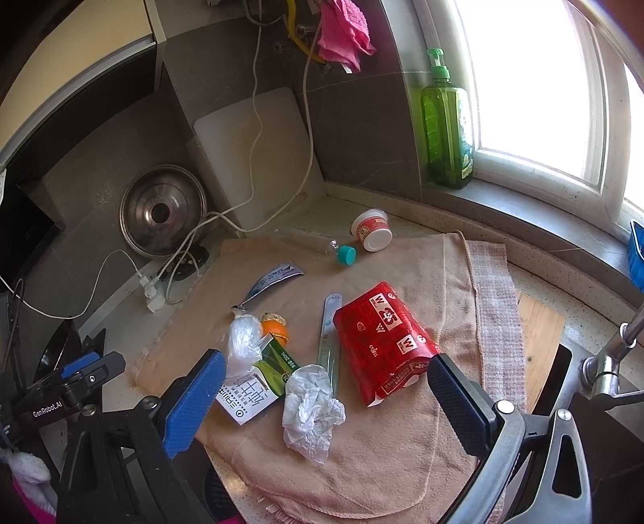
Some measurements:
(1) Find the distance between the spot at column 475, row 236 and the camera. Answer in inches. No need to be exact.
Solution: 16 in.
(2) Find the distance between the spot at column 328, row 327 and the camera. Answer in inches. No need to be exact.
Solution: 14 in.
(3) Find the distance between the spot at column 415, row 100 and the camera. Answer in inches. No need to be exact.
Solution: 14 in.
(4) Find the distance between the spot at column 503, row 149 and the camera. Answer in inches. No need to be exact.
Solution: 14 in.
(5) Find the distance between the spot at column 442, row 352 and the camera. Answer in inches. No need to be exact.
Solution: 11 in.
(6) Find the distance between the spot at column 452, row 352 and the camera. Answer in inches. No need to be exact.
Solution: 10 in.
